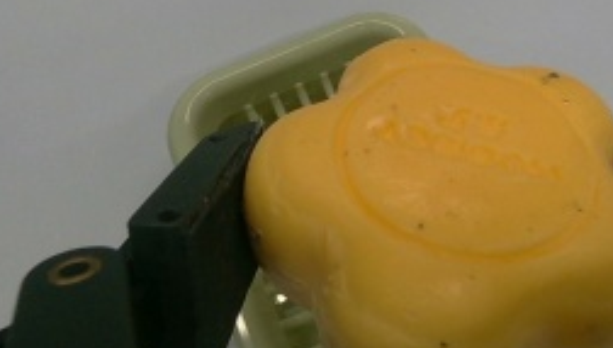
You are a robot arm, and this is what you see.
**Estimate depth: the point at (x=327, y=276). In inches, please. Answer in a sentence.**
The z-distance from the camera to the point at (x=327, y=276) is 2.7 in.

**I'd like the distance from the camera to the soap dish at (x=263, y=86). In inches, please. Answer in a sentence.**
The soap dish at (x=263, y=86) sits 6.6 in from the camera.

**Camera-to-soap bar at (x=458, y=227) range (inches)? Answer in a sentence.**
The distance between the lens and the soap bar at (x=458, y=227) is 2.5 in.

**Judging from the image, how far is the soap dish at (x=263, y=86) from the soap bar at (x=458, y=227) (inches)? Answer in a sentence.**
Going straight from the soap dish at (x=263, y=86) to the soap bar at (x=458, y=227) covers 4.4 in.

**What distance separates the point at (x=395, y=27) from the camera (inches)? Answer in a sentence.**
The z-distance from the camera to the point at (x=395, y=27) is 6.4 in.

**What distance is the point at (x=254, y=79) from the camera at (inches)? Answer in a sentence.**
Measured from the camera, the point at (x=254, y=79) is 6.5 in away.

